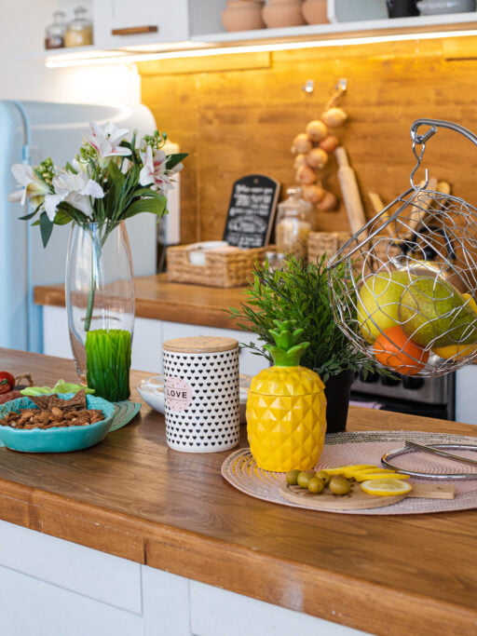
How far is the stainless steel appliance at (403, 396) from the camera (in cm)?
244.9
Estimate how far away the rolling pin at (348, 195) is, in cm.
321.3
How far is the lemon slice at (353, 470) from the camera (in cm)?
127.6
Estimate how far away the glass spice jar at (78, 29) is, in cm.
340.8
